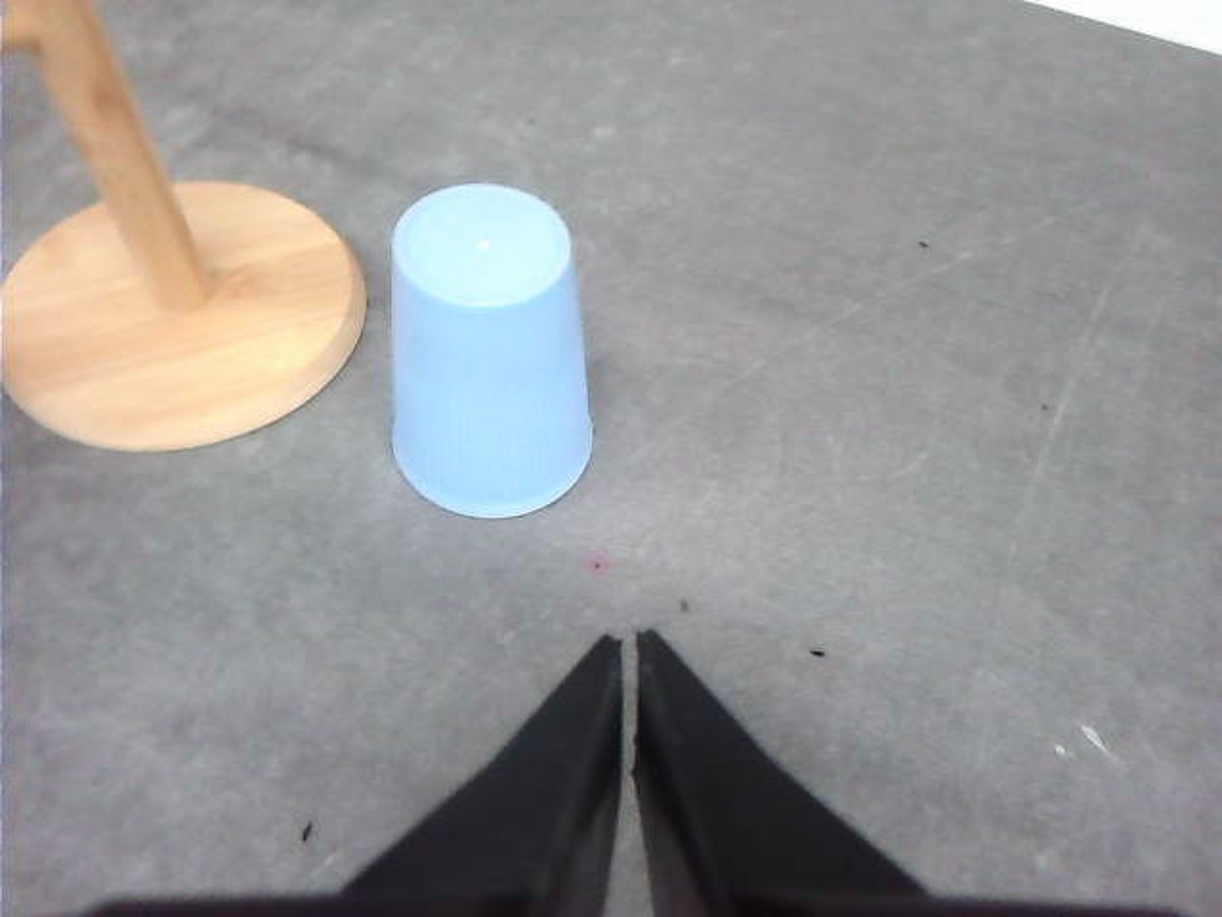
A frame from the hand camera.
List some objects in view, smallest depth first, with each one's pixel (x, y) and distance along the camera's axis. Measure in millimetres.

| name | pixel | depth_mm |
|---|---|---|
| light blue cup | [491, 419] | 305 |
| wooden mug rack | [159, 314] | 365 |

